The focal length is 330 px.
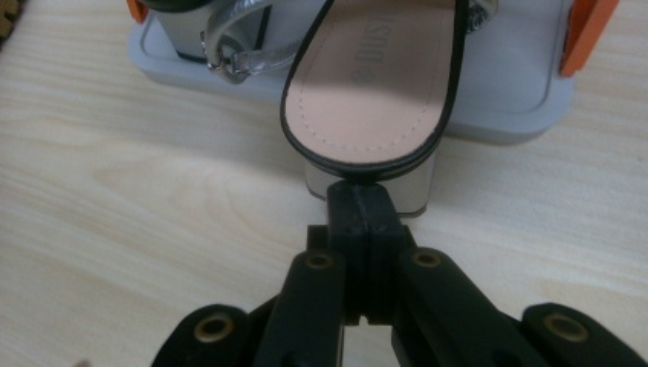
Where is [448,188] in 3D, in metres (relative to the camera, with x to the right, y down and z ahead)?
(0.059, 0.003, 0.157)

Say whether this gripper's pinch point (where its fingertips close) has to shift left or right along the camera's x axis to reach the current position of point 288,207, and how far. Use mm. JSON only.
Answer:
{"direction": "left", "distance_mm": 27}

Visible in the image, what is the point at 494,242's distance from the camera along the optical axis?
0.148 meters

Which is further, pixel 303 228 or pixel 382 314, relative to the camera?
pixel 303 228

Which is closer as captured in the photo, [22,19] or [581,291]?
[581,291]

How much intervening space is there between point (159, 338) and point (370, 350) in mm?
107

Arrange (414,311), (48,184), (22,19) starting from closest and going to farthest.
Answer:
(414,311) → (48,184) → (22,19)

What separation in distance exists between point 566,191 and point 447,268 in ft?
0.377

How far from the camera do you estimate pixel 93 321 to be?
17.7cm

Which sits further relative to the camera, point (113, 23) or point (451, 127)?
point (113, 23)

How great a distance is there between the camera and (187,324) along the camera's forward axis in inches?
2.20

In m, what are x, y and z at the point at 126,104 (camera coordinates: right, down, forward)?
(-0.123, -0.049, 0.206)

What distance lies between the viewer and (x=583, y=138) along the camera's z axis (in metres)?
0.150

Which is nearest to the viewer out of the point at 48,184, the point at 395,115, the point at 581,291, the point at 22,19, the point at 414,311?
the point at 414,311

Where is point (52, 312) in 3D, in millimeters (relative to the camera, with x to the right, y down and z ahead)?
(-150, 72, 183)

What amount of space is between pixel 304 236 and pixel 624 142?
0.150 m

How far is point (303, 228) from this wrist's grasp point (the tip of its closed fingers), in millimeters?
59

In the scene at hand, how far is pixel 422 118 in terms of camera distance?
0.271ft

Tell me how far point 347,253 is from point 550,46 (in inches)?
5.76

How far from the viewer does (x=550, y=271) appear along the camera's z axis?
14.1cm

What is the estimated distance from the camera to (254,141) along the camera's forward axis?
18.3 cm

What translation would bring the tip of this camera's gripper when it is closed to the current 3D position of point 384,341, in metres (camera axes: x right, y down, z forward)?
(0.018, 0.064, 0.035)

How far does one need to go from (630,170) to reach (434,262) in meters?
0.133

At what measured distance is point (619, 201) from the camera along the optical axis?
0.142 metres

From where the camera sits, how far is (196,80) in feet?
0.618

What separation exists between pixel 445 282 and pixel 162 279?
0.522 feet

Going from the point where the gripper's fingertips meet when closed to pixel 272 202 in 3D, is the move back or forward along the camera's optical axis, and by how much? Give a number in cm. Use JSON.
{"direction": "forward", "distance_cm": 6.0}
